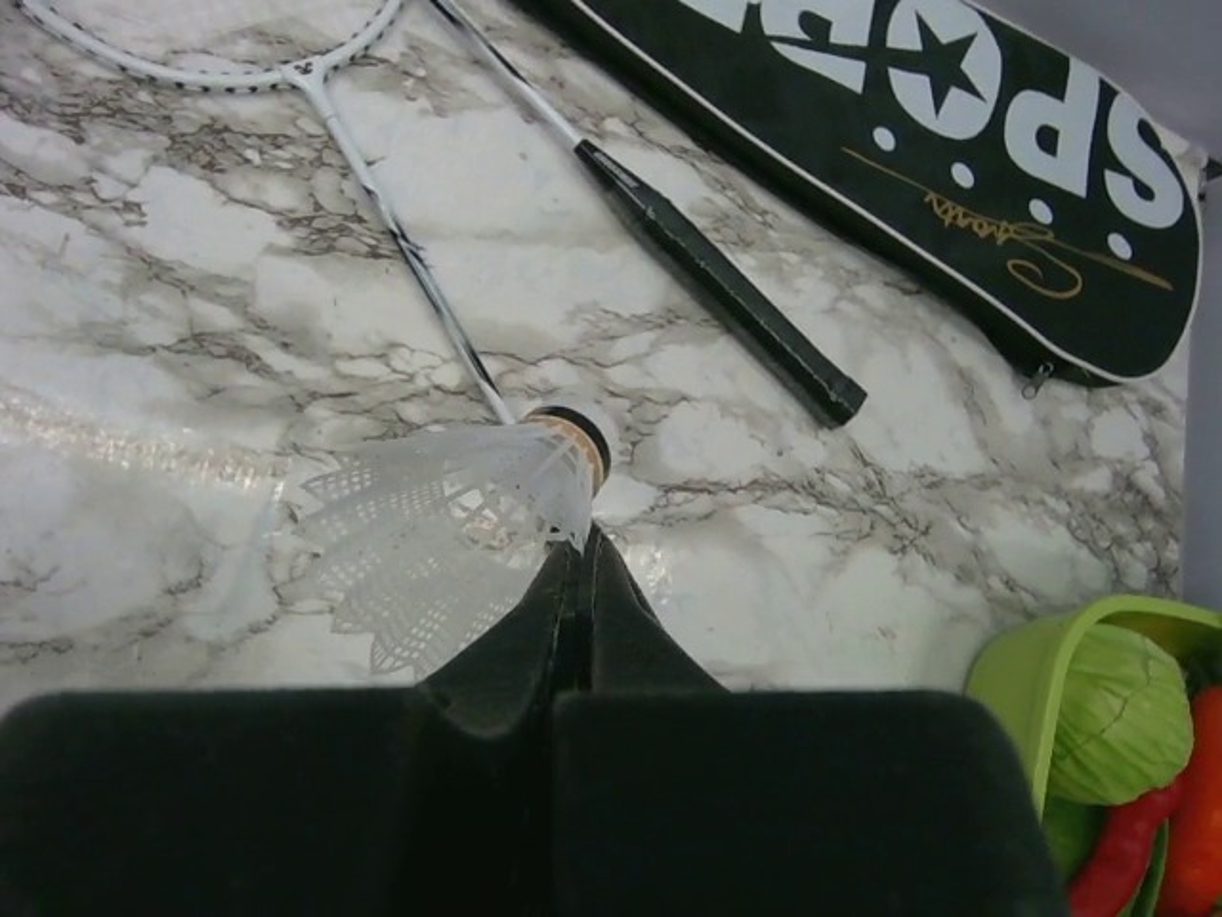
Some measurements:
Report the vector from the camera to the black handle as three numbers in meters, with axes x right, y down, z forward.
(0.060, -0.090, 0.403)
